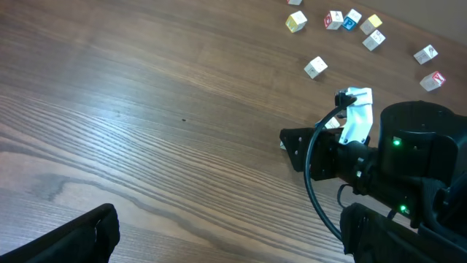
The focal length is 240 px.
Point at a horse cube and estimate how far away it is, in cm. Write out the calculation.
Location: (333, 19)
Endpoints: (324, 20), (343, 20)
Size in pixels = 343 - 324 = 19 px
Real size ≈ 4.2 cm
Depth = focal length × real size / size in pixels = 240 × 4.2 / 19 = 53.1 cm
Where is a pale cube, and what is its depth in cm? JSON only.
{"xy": [317, 66], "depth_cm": 49.8}
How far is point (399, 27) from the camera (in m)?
0.617
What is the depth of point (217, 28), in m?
0.512
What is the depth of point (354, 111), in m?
0.310
